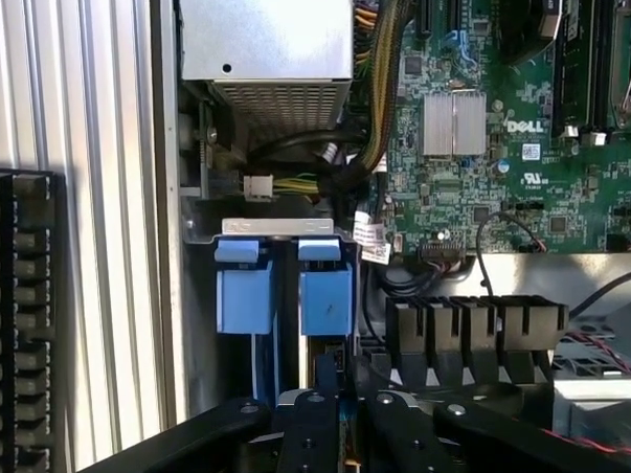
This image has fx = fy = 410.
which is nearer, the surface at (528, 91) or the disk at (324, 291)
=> The disk at (324, 291), it seems.
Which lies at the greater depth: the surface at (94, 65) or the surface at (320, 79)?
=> Farther: the surface at (94, 65)
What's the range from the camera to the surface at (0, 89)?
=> Somewhere near 31.2 centimeters.
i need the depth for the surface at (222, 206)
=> It's roughly 19.5 centimeters from the lens.
